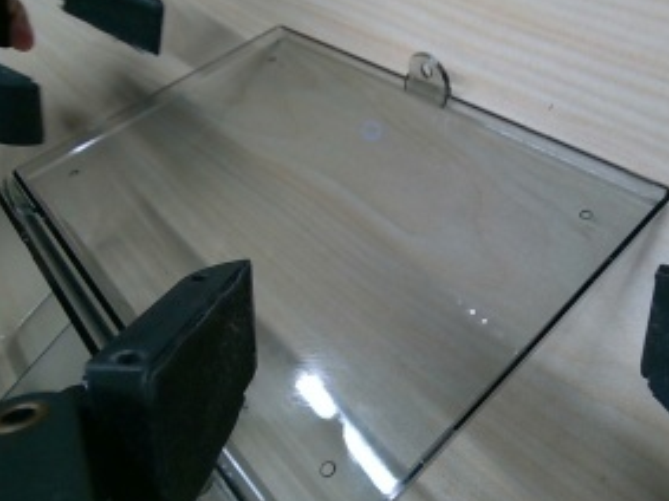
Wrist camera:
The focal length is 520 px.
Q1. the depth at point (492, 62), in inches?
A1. 6.9 inches.

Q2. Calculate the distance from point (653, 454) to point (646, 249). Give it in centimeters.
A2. 5.0 centimeters.

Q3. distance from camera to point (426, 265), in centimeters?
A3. 15.3 centimeters.

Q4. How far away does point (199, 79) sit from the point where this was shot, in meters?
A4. 0.256 meters.

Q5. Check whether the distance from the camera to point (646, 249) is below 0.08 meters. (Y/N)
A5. N.

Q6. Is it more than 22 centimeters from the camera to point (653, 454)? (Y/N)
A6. N.

